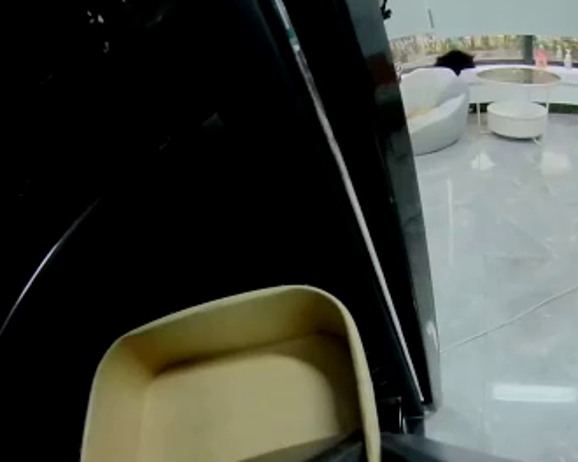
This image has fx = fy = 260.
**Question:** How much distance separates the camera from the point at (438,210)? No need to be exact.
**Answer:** 52 inches from the camera.

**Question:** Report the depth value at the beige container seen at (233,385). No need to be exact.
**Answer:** 5 inches from the camera.

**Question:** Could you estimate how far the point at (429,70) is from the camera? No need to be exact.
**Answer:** That's 78 inches.

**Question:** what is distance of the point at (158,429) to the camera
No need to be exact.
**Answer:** About 5 inches.

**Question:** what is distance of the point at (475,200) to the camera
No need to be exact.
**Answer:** 50 inches, roughly.

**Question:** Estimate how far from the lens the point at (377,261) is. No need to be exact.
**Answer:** It's about 9 inches away.

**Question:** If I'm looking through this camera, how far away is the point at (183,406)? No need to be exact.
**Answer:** It's about 6 inches away.

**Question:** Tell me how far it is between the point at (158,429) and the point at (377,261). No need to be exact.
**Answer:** They're about 9 inches apart.

